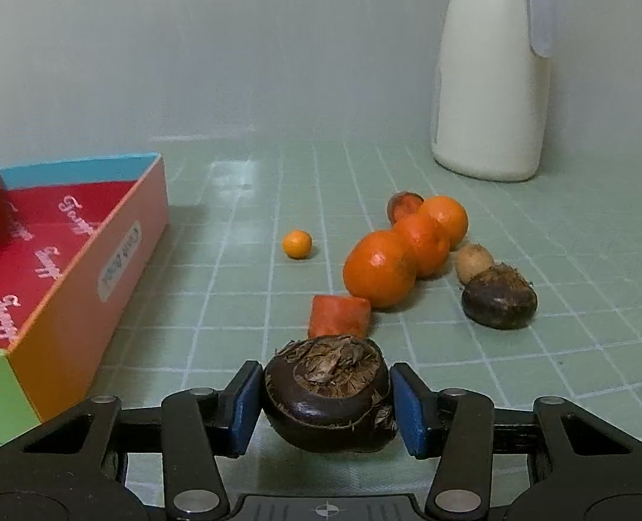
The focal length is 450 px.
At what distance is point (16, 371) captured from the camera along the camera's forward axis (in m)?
0.127

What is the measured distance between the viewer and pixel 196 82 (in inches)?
20.48

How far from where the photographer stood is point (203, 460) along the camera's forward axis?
0.073 meters

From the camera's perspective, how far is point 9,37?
0.466 m

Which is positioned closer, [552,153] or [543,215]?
[543,215]

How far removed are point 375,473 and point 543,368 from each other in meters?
0.109

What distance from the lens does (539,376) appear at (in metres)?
0.200

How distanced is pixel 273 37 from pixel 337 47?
80 millimetres

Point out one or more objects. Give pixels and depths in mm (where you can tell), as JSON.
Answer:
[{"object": "orange chunk", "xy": [338, 315], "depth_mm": 218}, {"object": "small tan fruit", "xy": [474, 262], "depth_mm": 259}, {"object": "tiny kumquat", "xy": [297, 244], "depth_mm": 296}, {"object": "open colourful box", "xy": [0, 259], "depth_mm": 290}, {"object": "dark brown water chestnut", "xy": [331, 399]}]

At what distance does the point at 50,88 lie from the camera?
509 millimetres

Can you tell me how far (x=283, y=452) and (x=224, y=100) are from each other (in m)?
0.474

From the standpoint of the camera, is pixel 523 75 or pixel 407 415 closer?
pixel 407 415

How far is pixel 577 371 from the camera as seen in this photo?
201mm

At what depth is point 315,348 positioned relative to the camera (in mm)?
141

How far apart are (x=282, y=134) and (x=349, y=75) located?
11.4 cm

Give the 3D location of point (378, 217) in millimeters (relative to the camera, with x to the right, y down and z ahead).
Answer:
(47, -35, 364)

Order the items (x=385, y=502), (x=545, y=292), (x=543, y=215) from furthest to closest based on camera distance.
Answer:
(x=543, y=215), (x=545, y=292), (x=385, y=502)

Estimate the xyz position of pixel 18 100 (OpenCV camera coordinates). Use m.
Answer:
(-0.443, -0.235, 0.512)
